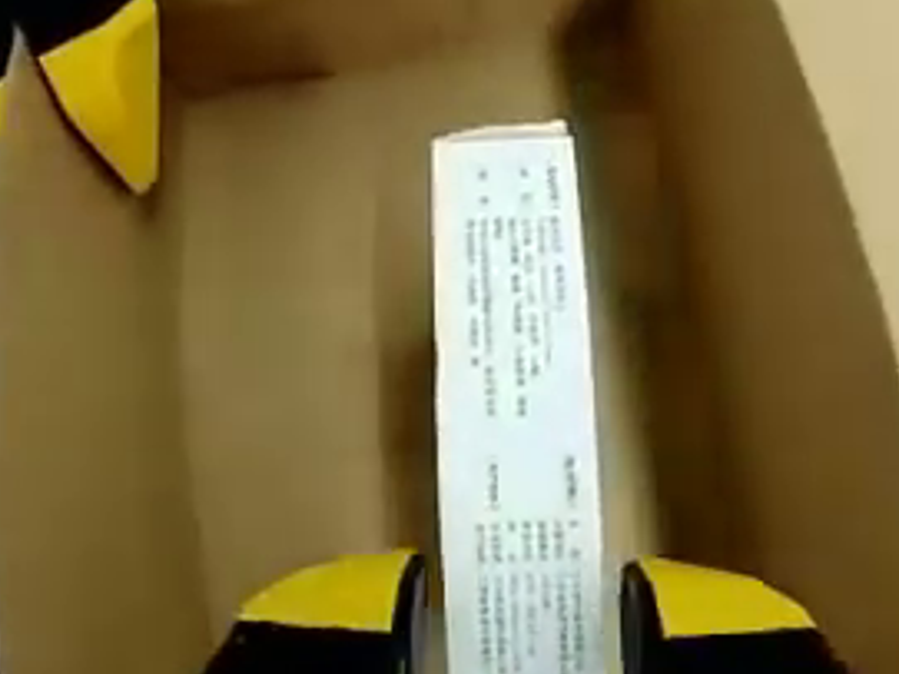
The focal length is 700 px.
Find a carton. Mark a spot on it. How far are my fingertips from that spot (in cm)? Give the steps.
Where the fingertips would meet: at (557, 540), depth ≈ 12.8 cm
Carton: at (512, 403), depth ≈ 12.2 cm
Forward = object depth - fingertip depth = 12.2 - 12.8 = -0.6 cm
Right of the fingertips ≈ -0.9 cm
Down from the fingertips ≈ -2.9 cm
Straight-line distance = √(forward² + right² + down²) = √((-0.6)² + (-0.9)² + (-2.9)²) = 3.1 cm
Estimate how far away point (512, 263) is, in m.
0.129
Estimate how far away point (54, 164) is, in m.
0.134
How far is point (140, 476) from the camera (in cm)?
14.8
